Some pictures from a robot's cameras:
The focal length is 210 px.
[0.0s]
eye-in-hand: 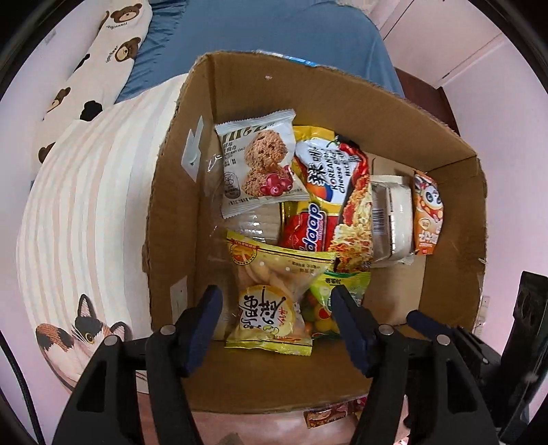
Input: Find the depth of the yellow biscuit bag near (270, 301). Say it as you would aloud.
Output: Sixteen centimetres.
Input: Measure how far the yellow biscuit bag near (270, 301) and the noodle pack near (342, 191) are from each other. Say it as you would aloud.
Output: Twelve centimetres.
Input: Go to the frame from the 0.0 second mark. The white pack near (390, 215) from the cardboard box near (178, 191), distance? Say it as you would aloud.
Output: Twenty-one centimetres.
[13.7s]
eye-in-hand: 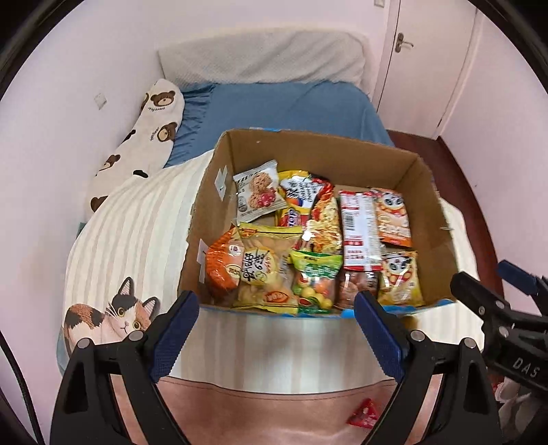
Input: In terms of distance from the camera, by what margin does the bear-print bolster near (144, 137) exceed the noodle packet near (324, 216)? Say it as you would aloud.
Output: Sixty-one centimetres.
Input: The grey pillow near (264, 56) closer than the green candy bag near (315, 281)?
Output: No.
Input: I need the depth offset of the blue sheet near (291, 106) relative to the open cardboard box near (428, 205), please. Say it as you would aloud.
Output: Seventy-nine centimetres.
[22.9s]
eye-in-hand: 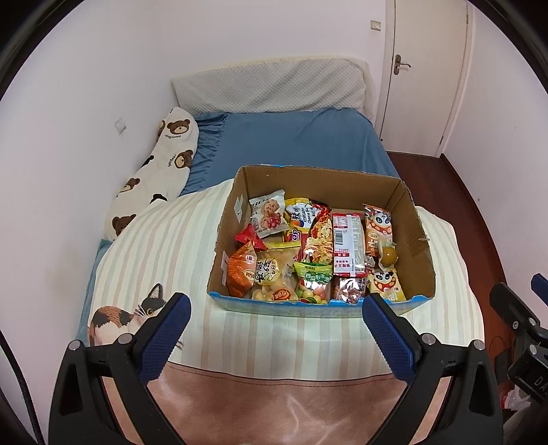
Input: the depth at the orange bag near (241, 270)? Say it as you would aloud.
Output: Thirty-one centimetres.
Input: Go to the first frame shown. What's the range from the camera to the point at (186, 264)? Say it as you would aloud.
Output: Sixteen centimetres.
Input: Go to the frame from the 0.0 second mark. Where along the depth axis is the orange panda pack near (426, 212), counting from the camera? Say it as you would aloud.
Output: Twenty-one centimetres.
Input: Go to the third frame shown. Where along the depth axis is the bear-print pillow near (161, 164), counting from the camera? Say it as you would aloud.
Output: One hundred eight centimetres.
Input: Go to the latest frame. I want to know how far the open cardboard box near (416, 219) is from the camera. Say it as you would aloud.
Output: Thirty-one centimetres.
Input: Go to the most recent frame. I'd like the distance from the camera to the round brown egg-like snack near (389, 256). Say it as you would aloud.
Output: Thirty-five centimetres.
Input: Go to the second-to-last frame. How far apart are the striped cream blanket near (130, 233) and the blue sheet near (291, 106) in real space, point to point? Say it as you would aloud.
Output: One hundred ten centimetres.
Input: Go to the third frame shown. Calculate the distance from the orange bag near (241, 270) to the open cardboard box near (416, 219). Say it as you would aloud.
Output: Thirty-one centimetres.
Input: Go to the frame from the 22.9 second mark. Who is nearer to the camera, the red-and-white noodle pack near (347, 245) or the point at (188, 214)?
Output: The red-and-white noodle pack near (347, 245).
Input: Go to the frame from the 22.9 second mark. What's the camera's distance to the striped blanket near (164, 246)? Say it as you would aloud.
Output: Forty-one centimetres.
